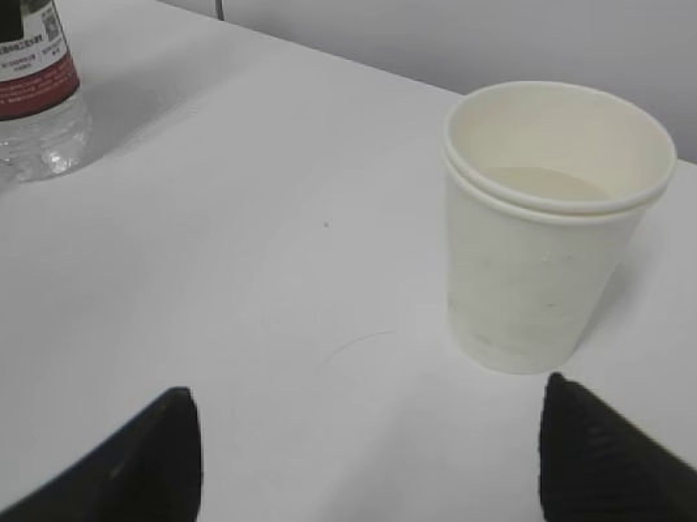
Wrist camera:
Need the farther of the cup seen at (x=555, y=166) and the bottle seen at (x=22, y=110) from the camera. The bottle
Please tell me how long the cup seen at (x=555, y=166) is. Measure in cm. ~10.4 cm
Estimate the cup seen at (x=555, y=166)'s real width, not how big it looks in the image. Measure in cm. ~5.9 cm
